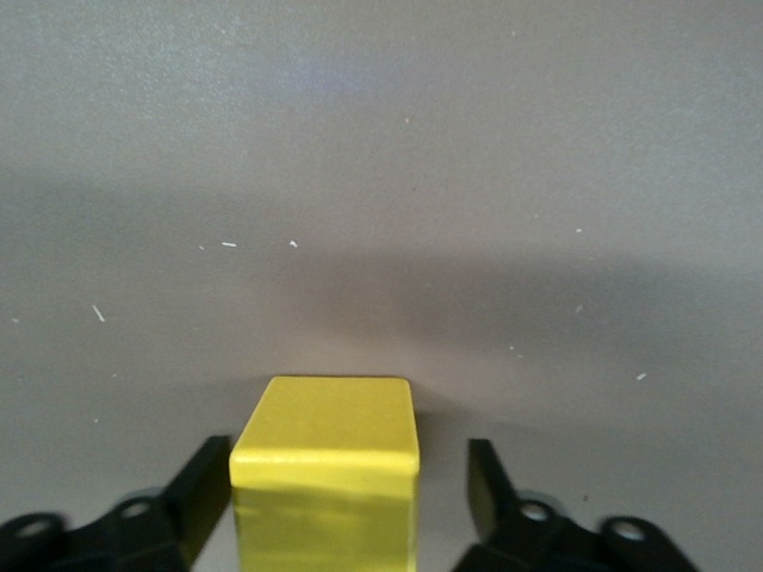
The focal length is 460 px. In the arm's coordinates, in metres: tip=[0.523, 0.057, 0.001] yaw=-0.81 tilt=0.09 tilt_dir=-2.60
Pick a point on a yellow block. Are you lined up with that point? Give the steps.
Yellow block: pixel (324, 459)
Spot straight below the gripper: (354, 455)
Gap right in the image ~ -0.004 m
Gap up in the image ~ 0.023 m
Image right, in the arm's axes = (cos(yaw), sin(yaw)) = (cos(-0.81), sin(-0.81)) = (0.689, -0.724)
Image up, in the arm's axes = (-sin(yaw), cos(yaw)) = (0.724, 0.689)
Move = gap right * image right + gap up * image up = -0.004 * (0.689, -0.724) + 0.023 * (0.724, 0.689) = (0.014, 0.019) m
Target = tip + move = (0.523, 0.057) + (0.014, 0.019) = (0.537, 0.076) m
Length of the move = sqrt(0.014**2 + 0.019**2) = 0.024 m
Lined up (within 0.02 m)? 0.024 >= 0.02, so no
